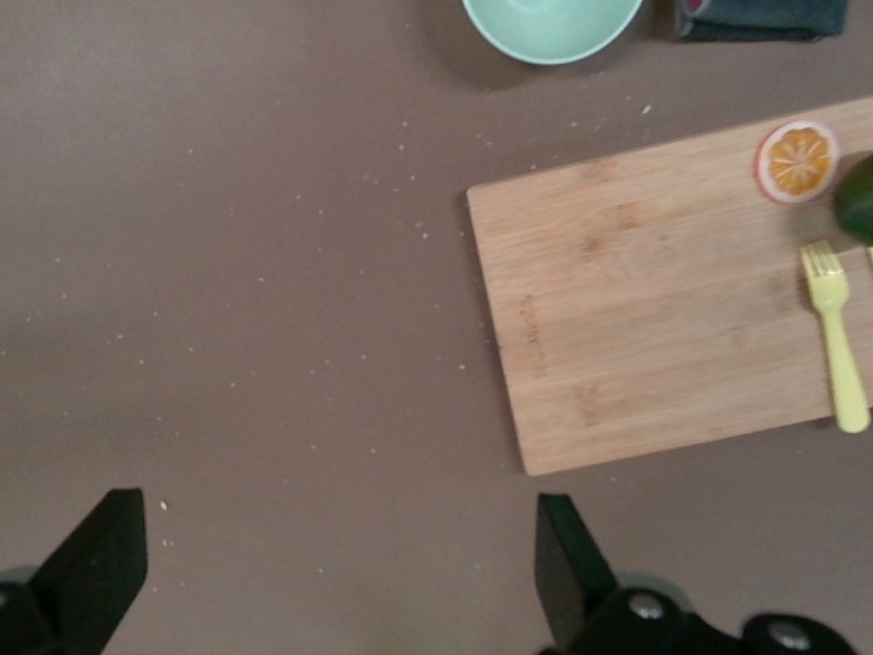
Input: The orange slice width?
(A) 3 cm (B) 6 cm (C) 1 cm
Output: (B) 6 cm
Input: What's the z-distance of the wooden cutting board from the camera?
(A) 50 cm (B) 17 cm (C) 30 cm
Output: (A) 50 cm
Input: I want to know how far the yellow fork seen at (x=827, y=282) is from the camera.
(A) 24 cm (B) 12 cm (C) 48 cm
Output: (C) 48 cm
